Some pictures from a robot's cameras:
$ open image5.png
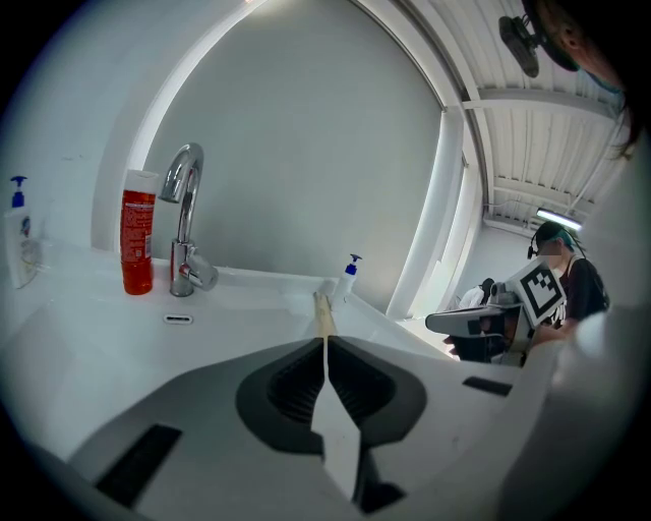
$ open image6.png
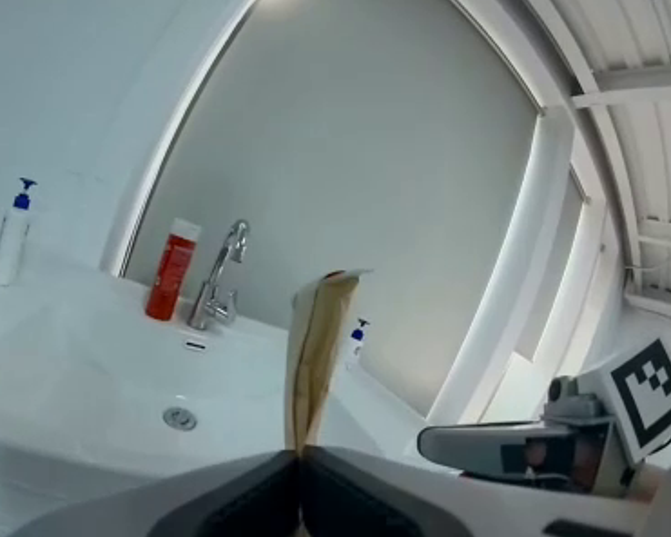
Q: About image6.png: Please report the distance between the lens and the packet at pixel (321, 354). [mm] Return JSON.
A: {"answer_mm": 113}
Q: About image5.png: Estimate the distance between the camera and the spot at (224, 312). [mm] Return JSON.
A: {"answer_mm": 267}
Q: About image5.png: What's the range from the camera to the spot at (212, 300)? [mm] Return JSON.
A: {"answer_mm": 274}
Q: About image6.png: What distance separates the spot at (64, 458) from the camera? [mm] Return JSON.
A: {"answer_mm": 114}
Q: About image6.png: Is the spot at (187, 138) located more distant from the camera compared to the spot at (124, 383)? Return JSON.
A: {"answer": true}
